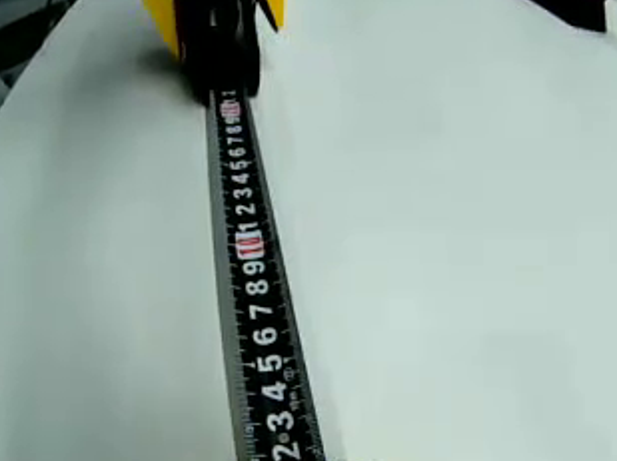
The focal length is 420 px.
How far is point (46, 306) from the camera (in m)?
0.165
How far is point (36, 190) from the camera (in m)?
0.213
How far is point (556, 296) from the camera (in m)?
0.155
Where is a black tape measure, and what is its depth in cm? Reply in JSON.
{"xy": [276, 422], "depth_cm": 12.3}
